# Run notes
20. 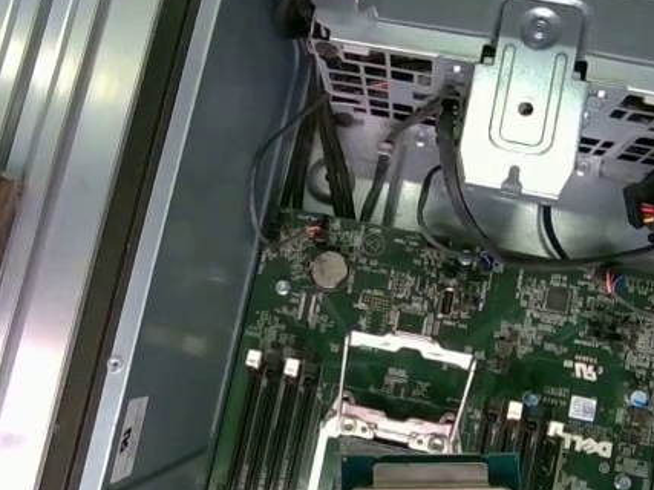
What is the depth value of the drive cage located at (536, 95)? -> ~251 mm
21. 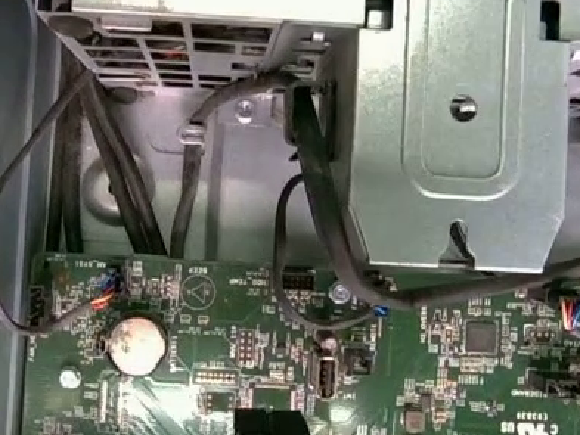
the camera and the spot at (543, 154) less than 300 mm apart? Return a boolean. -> true
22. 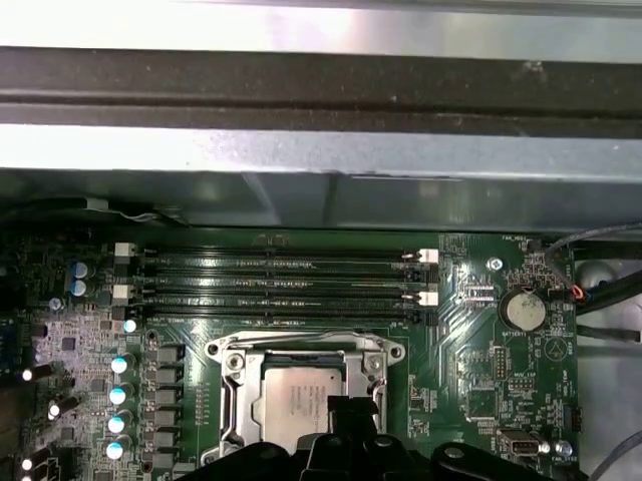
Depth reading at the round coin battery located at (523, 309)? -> ~202 mm
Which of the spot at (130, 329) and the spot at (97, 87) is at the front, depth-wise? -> the spot at (97, 87)
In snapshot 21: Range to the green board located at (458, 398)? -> ~221 mm
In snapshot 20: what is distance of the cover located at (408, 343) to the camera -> ~319 mm
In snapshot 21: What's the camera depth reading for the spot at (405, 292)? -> ~199 mm
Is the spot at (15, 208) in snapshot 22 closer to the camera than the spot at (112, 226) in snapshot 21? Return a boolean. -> true
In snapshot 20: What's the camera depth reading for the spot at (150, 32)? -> ~396 mm
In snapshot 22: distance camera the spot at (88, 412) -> ~201 mm
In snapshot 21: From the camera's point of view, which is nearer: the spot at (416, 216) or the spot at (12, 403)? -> the spot at (416, 216)
